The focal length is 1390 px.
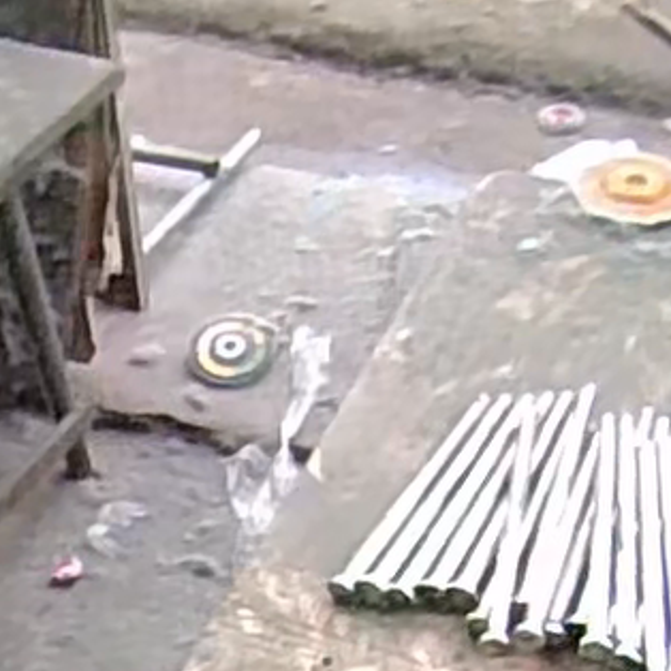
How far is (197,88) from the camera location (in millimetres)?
2146

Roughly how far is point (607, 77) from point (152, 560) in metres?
1.133

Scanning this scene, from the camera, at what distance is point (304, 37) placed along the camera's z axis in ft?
7.283

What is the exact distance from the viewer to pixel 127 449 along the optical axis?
1.421 meters

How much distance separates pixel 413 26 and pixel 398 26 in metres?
0.023

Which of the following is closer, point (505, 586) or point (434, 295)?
point (505, 586)

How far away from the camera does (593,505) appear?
29.24 inches

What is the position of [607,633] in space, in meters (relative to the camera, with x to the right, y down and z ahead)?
(0.134, 0.146, 0.666)

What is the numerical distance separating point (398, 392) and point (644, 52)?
55.24 inches

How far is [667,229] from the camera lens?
95.7cm

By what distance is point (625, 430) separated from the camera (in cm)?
79.1

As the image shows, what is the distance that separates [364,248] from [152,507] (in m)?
0.431

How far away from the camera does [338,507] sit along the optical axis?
30.23 inches

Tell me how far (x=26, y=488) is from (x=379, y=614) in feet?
2.115

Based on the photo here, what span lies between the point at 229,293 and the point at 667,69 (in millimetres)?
850

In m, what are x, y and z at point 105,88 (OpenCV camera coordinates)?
(-0.205, -0.219, 1.287)

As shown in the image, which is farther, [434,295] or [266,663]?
[434,295]

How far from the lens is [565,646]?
679mm

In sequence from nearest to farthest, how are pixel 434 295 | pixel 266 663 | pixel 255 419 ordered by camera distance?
pixel 266 663, pixel 434 295, pixel 255 419

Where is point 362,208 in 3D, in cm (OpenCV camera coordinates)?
(3.3, -15.1, 170.0)

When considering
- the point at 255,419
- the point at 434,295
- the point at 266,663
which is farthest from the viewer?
the point at 255,419

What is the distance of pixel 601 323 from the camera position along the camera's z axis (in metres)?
0.888
